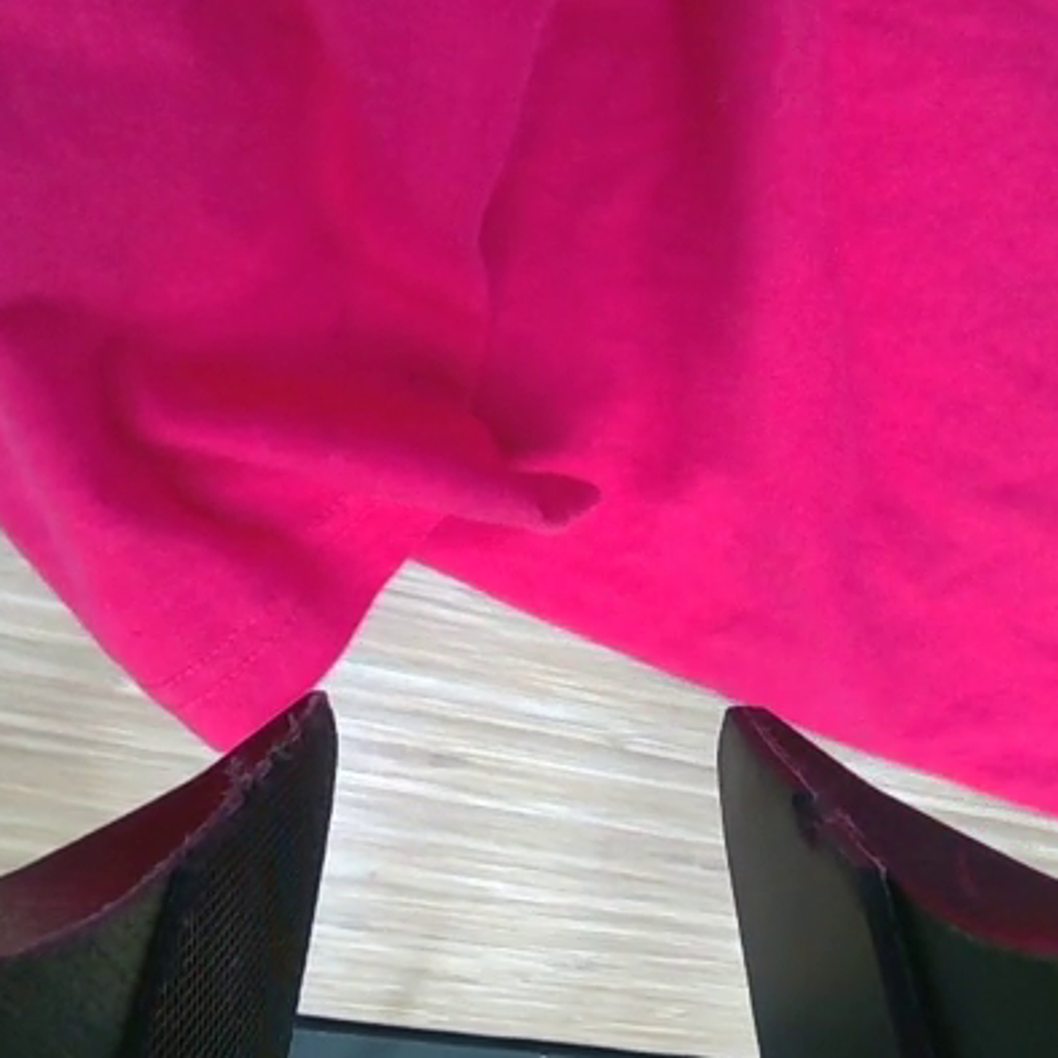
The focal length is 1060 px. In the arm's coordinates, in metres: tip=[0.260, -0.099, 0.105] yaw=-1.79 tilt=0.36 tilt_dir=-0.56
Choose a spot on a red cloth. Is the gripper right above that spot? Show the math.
Red cloth: pixel (892, 337)
Going straight down, the gripper lands at: (492, 499)
Offset right in the image ~ 0.090 m
Offset up in the image ~ 0.023 m
Image right, in the arm's axes = (cos(yaw), sin(yaw)) = (cos(-1.79), sin(-1.79)) = (-0.217, -0.976)
Image up, in the arm's axes = (-sin(yaw), cos(yaw)) = (0.976, -0.217)
Move = offset right * image right + offset up * image up = 0.090 * (-0.217, -0.976) + 0.023 * (0.976, -0.217) = (0.003, -0.093) m
Goal = tip + move = (0.260, -0.099) + (0.003, -0.093) = (0.263, -0.192) m
Length of the move = sqrt(0.003**2 + (-0.093)**2) = 0.093 m
Lined up (within 0.02 m)? 0.093 >= 0.02, so no
